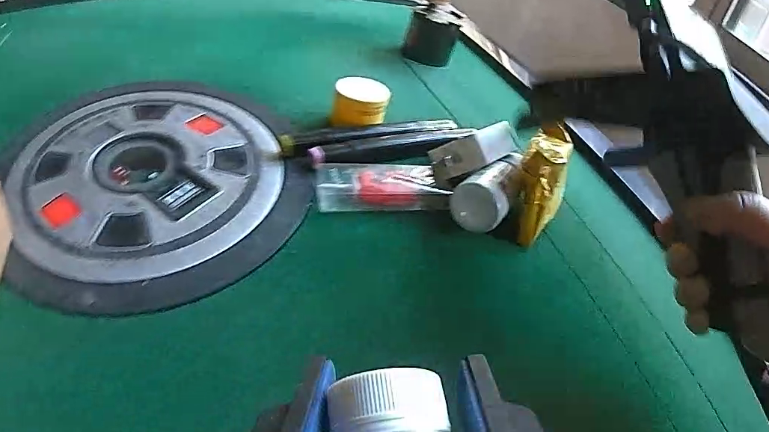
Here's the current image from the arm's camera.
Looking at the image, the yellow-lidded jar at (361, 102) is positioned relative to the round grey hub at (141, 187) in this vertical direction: up.
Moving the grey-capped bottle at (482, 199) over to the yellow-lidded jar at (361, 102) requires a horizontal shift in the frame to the left.
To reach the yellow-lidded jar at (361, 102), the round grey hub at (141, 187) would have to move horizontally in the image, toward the right.
